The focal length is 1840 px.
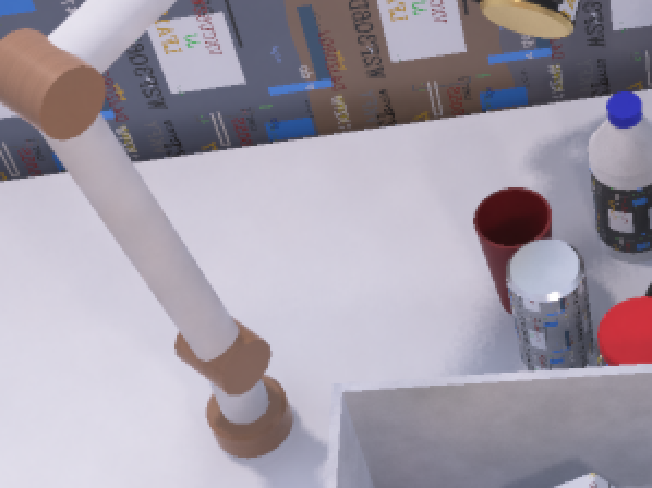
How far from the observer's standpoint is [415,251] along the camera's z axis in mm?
1707

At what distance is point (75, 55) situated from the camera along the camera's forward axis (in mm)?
1232

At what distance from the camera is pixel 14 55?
4.011 ft

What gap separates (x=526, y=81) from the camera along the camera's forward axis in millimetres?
1800

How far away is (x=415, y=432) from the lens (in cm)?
145.7

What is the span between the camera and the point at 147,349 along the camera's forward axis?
169.5 cm

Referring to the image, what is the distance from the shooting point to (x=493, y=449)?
1472 mm

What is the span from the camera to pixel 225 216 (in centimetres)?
177.6

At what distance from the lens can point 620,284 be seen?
1639mm
